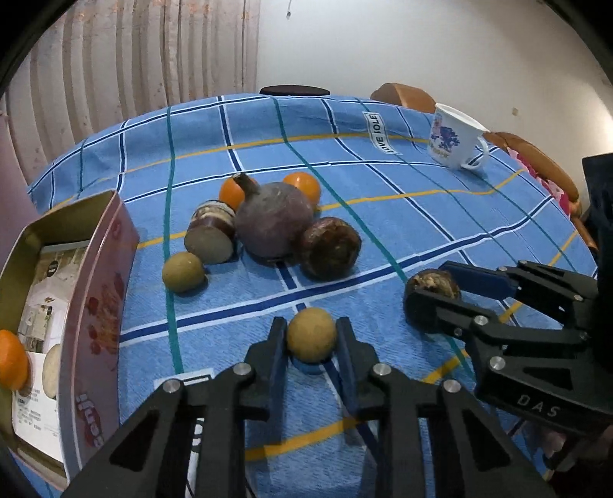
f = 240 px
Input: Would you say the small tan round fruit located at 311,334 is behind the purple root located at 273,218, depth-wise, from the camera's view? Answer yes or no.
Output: No.
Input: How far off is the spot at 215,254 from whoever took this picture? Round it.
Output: 15 cm from the camera.
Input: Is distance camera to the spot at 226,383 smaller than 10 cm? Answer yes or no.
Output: Yes.
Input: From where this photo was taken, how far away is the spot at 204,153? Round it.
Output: It's roughly 26 cm from the lens.
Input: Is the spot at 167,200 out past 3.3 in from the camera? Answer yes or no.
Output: Yes.
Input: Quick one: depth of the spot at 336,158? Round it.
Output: That's 28 cm.
